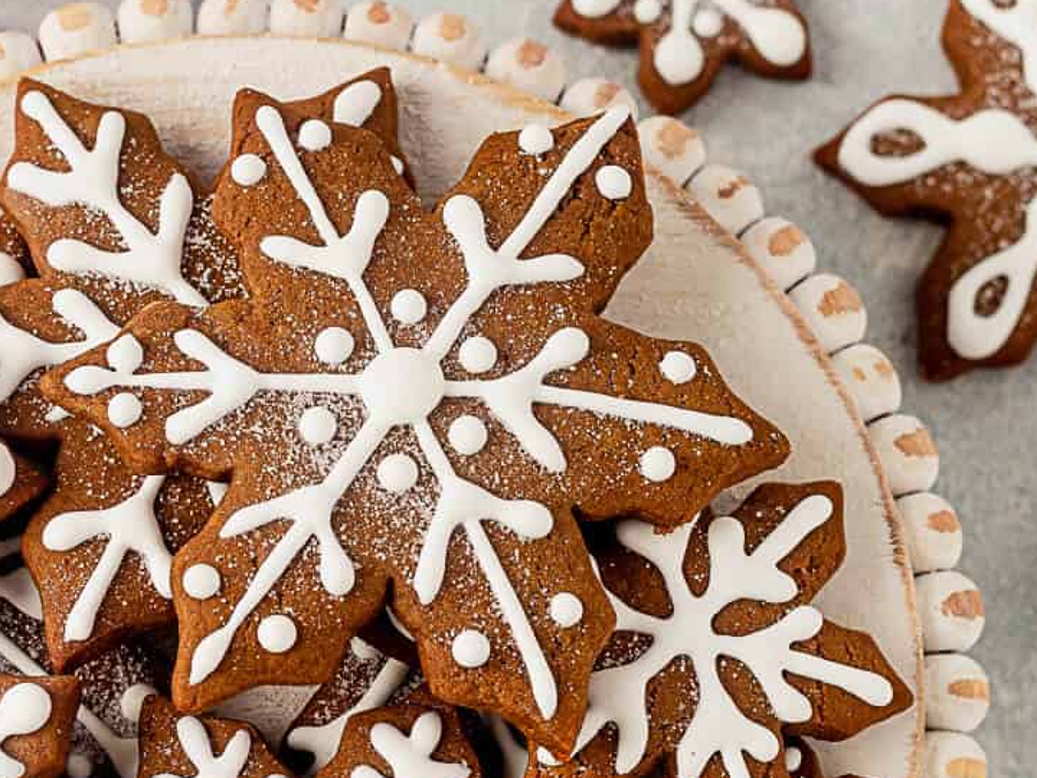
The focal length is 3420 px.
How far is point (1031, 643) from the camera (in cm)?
71.0
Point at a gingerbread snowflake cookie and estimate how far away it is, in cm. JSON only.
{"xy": [415, 412], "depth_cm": 57.3}
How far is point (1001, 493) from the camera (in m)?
0.713
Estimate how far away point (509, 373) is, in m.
0.573
